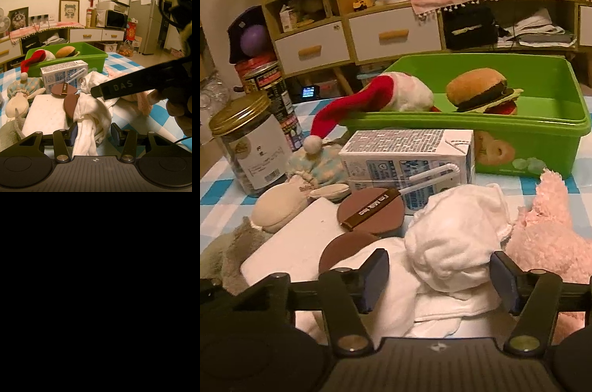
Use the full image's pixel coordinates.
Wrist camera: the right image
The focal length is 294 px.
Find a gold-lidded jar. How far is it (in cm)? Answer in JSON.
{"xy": [247, 148], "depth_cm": 27.0}
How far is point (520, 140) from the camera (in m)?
0.25
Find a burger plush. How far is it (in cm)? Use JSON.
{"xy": [483, 89], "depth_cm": 28.5}
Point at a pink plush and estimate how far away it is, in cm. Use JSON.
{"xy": [558, 238], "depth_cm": 14.5}
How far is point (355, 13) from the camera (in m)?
0.99
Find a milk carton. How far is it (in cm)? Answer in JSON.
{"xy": [408, 159], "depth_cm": 21.5}
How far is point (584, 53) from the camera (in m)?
1.05
